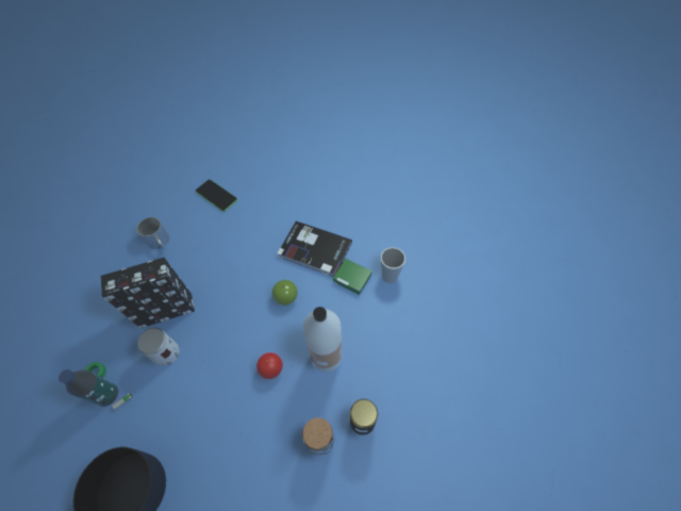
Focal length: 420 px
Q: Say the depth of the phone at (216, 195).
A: 1.5 metres.
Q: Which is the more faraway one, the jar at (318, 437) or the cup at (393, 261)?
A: The cup.
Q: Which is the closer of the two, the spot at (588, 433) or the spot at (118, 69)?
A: The spot at (588, 433).
